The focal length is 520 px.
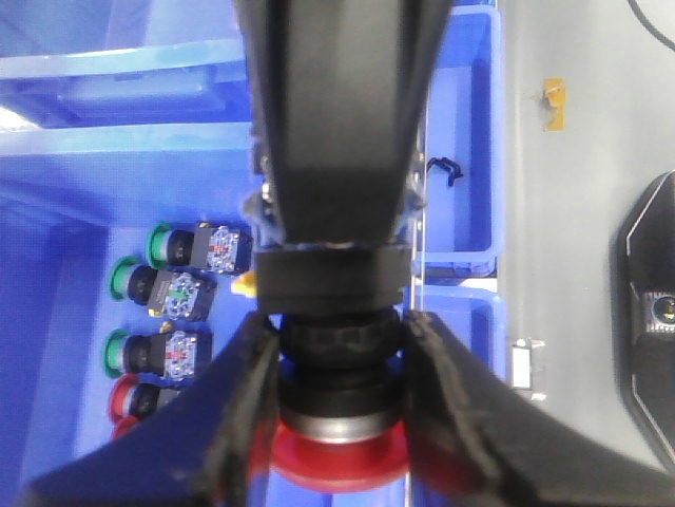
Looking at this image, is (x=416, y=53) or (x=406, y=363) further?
(x=406, y=363)

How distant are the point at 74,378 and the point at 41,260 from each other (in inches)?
4.04

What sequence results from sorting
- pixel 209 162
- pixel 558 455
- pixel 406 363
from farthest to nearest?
pixel 209 162, pixel 406 363, pixel 558 455

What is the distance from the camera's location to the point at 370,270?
103 mm

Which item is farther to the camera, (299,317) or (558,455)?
(299,317)

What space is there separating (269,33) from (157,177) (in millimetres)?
258

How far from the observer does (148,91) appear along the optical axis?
31.7cm

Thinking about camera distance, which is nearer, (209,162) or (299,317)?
(299,317)

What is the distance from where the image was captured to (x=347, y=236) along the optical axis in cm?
9.9

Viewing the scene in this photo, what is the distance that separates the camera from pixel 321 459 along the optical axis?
0.343 feet

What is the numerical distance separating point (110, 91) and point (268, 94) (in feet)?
0.916

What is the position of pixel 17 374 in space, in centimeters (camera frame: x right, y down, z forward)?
(-25.7, 11.5, 41.7)

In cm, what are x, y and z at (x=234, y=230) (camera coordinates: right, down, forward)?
(-8.1, 0.1, 40.1)

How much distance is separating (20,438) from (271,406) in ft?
1.389

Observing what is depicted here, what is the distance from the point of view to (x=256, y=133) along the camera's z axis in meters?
0.096

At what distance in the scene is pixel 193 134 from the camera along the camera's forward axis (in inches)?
10.85

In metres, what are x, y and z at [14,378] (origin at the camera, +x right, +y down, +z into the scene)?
(-0.258, 0.118, 0.415)

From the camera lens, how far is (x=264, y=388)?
91mm

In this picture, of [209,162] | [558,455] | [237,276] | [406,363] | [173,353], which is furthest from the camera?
[237,276]

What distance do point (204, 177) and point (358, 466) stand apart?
9.50 inches

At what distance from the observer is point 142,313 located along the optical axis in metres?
0.429

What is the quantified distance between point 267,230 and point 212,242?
307 mm

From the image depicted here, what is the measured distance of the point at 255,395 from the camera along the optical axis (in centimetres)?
8.4
